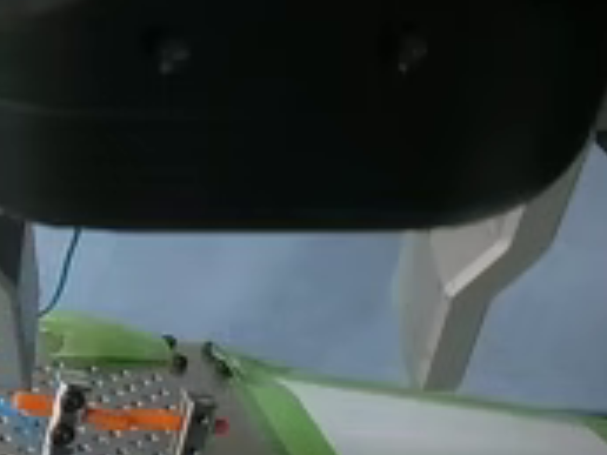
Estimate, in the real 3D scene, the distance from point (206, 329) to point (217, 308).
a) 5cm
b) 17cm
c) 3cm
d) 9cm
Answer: c
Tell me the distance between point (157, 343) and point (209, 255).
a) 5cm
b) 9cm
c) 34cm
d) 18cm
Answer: d
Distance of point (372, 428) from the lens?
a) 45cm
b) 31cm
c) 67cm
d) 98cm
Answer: c
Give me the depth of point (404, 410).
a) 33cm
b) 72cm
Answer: b
